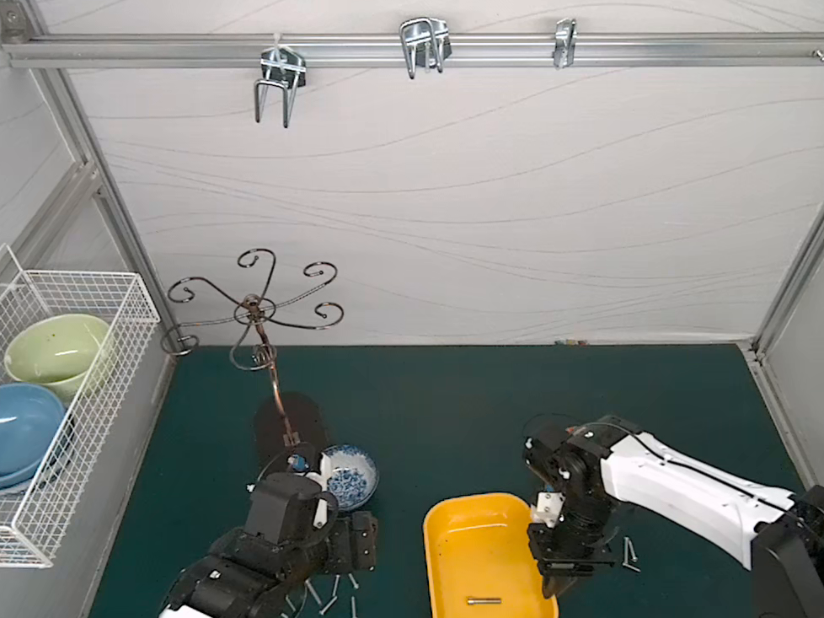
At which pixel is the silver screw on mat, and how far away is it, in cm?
(334, 593), 90.9 cm
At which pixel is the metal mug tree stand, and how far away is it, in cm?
(257, 346), 92.8 cm
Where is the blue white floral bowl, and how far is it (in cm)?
(353, 475), 102.8 cm
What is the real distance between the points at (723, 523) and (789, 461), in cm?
64.8
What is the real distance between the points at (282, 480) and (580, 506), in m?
0.341
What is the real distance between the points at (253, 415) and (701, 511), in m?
0.805
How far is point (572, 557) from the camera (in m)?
0.757
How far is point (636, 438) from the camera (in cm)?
64.9
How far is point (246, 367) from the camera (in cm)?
75.1
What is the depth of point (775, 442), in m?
1.105
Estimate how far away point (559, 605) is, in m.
0.807
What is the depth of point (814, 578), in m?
0.485
